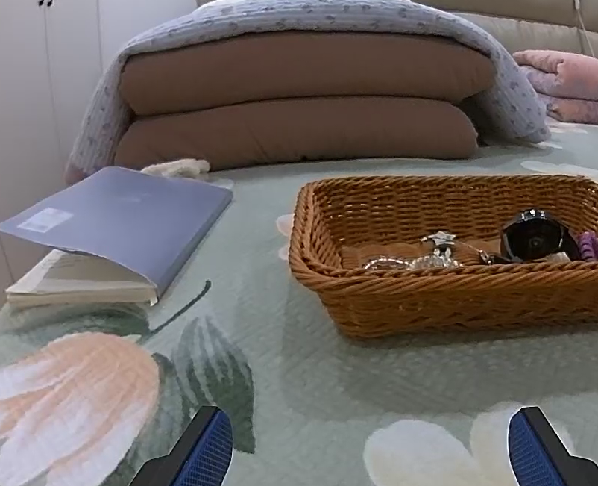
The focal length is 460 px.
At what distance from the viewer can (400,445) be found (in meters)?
0.214

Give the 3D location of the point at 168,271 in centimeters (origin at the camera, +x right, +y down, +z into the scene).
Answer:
(-11.5, 2.3, 39.5)

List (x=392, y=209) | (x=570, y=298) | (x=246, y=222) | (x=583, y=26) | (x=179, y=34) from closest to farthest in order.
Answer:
1. (x=570, y=298)
2. (x=392, y=209)
3. (x=246, y=222)
4. (x=179, y=34)
5. (x=583, y=26)

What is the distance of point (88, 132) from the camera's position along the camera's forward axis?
738 millimetres

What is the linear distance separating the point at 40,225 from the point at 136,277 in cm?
11.9

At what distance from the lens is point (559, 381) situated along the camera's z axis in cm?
23.8

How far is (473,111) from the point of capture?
2.728ft

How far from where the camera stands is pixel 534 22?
5.330 ft

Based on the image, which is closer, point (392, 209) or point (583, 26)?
point (392, 209)

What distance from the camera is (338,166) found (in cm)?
72.6

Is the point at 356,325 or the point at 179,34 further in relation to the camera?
the point at 179,34

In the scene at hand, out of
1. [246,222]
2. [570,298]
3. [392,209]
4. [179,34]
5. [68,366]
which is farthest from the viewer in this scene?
[179,34]

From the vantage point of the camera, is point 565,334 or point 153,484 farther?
point 565,334

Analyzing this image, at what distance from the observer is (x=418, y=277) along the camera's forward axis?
251mm

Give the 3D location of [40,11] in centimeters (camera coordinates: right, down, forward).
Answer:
(-98.3, -86.2, 135.4)

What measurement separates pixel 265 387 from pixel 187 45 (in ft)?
1.990

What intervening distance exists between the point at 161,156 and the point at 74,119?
1.262 metres

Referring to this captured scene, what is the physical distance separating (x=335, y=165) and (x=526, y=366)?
0.520 m

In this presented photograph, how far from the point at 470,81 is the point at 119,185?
0.592 meters

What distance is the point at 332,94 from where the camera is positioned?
2.404ft

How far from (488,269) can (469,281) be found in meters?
0.015

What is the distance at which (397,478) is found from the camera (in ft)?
0.639

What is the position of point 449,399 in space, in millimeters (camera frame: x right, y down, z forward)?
(84, 89, 241)
